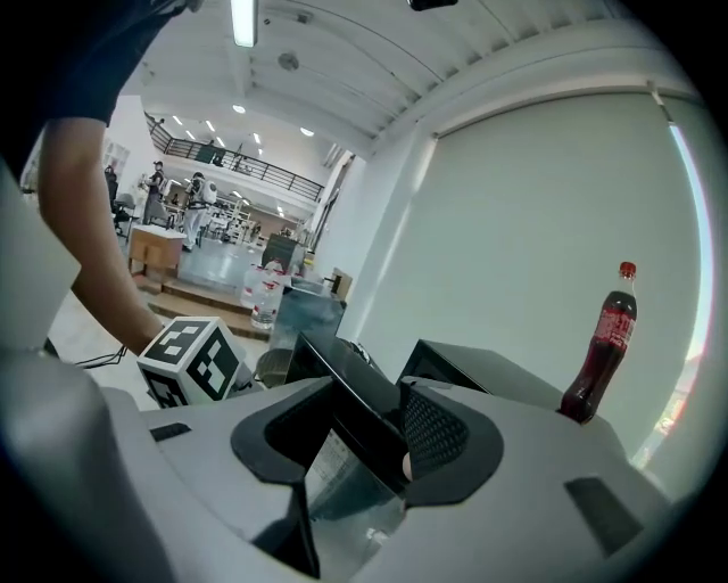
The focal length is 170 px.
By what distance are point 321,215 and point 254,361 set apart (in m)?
5.347

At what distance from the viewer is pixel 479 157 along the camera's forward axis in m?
0.775

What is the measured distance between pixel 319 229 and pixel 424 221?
4873 millimetres

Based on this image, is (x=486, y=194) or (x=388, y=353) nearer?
(x=486, y=194)

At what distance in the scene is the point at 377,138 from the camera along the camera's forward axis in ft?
5.878

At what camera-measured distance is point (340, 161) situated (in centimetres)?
509.2

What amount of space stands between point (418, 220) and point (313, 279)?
158.0cm

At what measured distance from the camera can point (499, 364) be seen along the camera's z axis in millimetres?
282

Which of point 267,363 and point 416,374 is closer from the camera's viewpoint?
point 416,374

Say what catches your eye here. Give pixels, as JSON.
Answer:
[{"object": "bottle", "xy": [601, 347]}]

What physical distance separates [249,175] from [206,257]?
12.843ft

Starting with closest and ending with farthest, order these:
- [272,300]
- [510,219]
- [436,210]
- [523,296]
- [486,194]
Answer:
[523,296] < [510,219] < [486,194] < [436,210] < [272,300]

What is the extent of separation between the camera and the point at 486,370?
0.714 ft

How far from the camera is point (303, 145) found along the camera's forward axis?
4450 millimetres

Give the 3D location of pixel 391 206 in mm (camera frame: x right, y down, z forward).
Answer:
(206, -685, 1244)

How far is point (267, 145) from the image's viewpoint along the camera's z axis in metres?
3.963

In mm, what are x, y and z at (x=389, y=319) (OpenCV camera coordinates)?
(169, 173, 1185)

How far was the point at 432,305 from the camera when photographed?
901 millimetres
